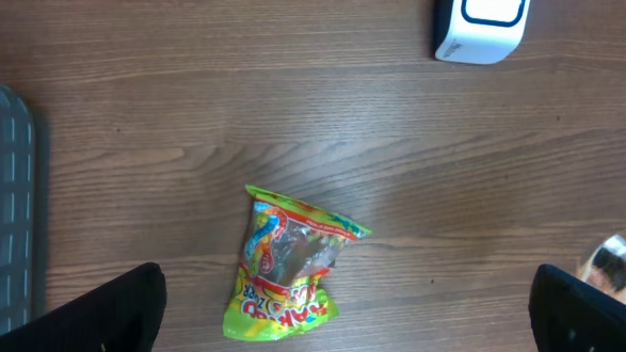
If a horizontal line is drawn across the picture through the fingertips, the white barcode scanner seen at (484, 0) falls above it.
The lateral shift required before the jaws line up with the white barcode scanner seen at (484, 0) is 15.5 cm right.
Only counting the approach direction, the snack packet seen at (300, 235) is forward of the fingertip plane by 22.6 cm.
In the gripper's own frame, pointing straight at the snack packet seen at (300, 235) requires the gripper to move down.
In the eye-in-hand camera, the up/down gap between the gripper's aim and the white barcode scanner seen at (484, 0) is 6.5 cm up.
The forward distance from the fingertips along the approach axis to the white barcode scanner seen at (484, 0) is 34.6 cm.
